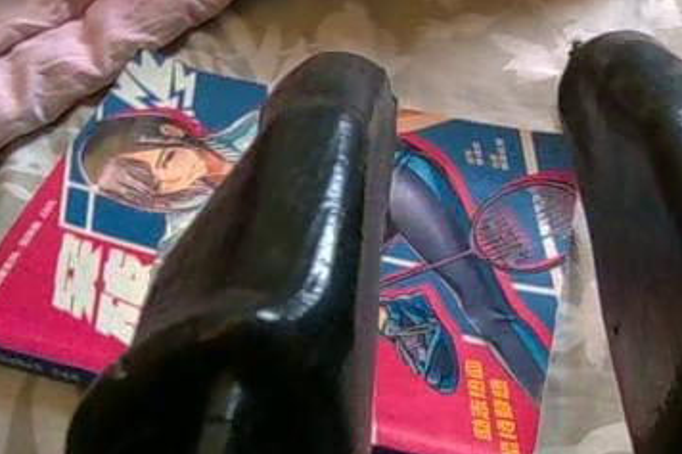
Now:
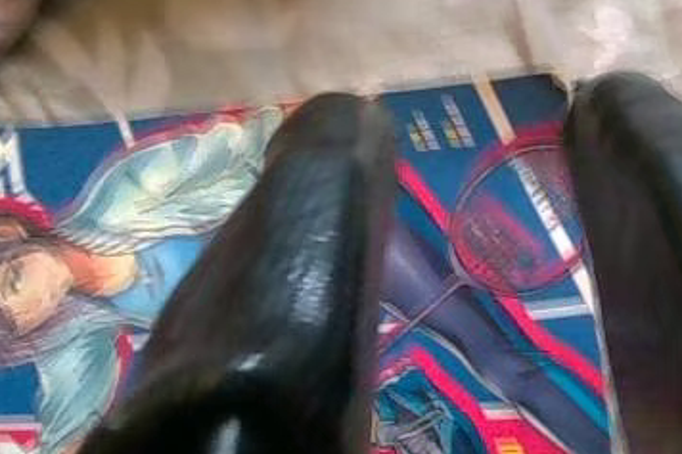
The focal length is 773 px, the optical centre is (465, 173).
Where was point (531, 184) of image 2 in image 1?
[539, 206]
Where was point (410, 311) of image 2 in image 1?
[430, 258]
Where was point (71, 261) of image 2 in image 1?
[208, 160]
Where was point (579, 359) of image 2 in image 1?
[538, 322]
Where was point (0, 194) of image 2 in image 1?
[174, 105]
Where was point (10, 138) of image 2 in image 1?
[191, 74]
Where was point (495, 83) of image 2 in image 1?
[534, 133]
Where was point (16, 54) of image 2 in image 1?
[205, 27]
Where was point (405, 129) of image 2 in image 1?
[463, 146]
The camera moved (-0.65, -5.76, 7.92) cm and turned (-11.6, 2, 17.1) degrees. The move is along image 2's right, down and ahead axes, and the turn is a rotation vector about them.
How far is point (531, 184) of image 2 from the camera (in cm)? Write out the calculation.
Match in image 1: (539, 206)
Lens distortion: small
Corrected for the turn = (539, 206) rotated by (11.6, -2, -17.1) degrees = (496, 31)
Parallax in y = 31 − 184 = -153 px
Pixels from centre = 31 − 173 = -142 px
Depth = (focal length × move down − pixels from centre × move ahead) ÷ parallax = (773 × (-5.76) − (-142) × 7.92) ÷ (-153) = (-4452.48 − (-1124.64)) ÷ (-153) = -3327.84 ÷ (-153) = 21.8 cm
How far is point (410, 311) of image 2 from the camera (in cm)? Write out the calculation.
Match in image 1: (430, 258)
Lens distortion: small
Corrected for the turn = (430, 258) rotated by (11.6, -2, -17.1) degrees = (407, 114)
Parallax in y = 114 − 311 = -197 px
Pixels from centre = 114 − 173 = -59 px
Depth = (focal length × move down − pixels from centre × move ahead) ÷ parallax = (773 × (-5.76) − (-59) × 7.92) ÷ (-197) = (-4452.48 − (-467.28)) ÷ (-197) = -3985.2 ÷ (-197) = 20.2 cm
